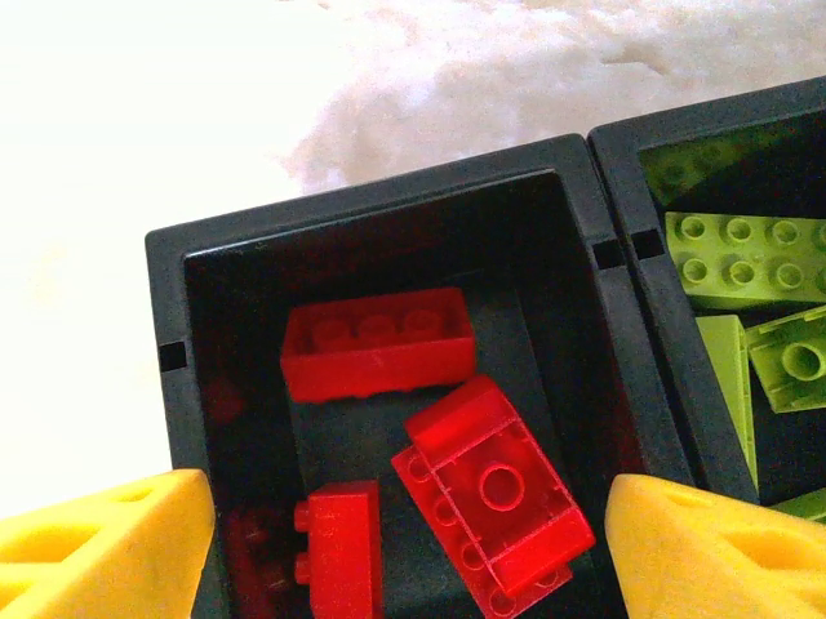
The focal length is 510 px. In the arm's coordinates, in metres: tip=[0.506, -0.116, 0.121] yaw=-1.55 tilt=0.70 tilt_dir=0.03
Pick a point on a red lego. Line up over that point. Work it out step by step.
Red lego: pixel (509, 525)
Where the gripper would land: (411, 473)
Gap right in the picture ≈ 0.029 m
Gap up in the picture ≈ -0.014 m
Picture right, in the arm's axes = (cos(yaw), sin(yaw)) = (cos(-1.55), sin(-1.55)) = (0.021, -1.000)
Picture up, in the arm's axes = (-sin(yaw), cos(yaw)) = (1.000, 0.021)
Move = gap right × picture right + gap up × picture up = 0.029 × (0.021, -1.000) + (-0.014) × (1.000, 0.021) = (-0.013, -0.029) m
New position = tip + move = (0.506, -0.116) + (-0.013, -0.029) = (0.493, -0.145) m
Distance to move = √((-0.013)² + (-0.029)²) = 0.032 m
Lined up to begin with (within 0.02 m)? 0.032 ≥ 0.02, so no
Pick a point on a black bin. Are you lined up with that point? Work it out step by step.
Black bin: pixel (511, 226)
Where the gripper would land: (411, 473)
Gap right in the picture ≈ 0.033 m
Gap up in the picture ≈ 0.076 m
Picture right, in the arm's axes = (cos(yaw), sin(yaw)) = (cos(-1.55), sin(-1.55)) = (0.021, -1.000)
Picture up, in the arm's axes = (-sin(yaw), cos(yaw)) = (1.000, 0.021)
Move = gap right × picture right + gap up × picture up = 0.033 × (0.021, -1.000) + 0.076 × (1.000, 0.021) = (0.077, -0.031) m
New position = tip + move = (0.506, -0.116) + (0.077, -0.031) = (0.583, -0.147) m
Distance to move = √(0.077² + (-0.031)²) = 0.083 m
Lined up (within 0.02 m)? 0.083 ≥ 0.02, so no
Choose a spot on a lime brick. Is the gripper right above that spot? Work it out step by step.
Lime brick: pixel (738, 261)
Where the gripper would land: (411, 473)
Gap right in the picture ≈ 0.117 m
Gap up in the picture ≈ 0.073 m
Picture right, in the arm's axes = (cos(yaw), sin(yaw)) = (cos(-1.55), sin(-1.55)) = (0.021, -1.000)
Picture up, in the arm's axes = (-sin(yaw), cos(yaw)) = (1.000, 0.021)
Move = gap right × picture right + gap up × picture up = 0.117 × (0.021, -1.000) + 0.073 × (1.000, 0.021) = (0.075, -0.115) m
New position = tip + move = (0.506, -0.116) + (0.075, -0.115) = (0.581, -0.231) m
Distance to move = √(0.075² + (-0.115)²) = 0.137 m
Lined up (within 0.02 m)? 0.137 ≥ 0.02, so no
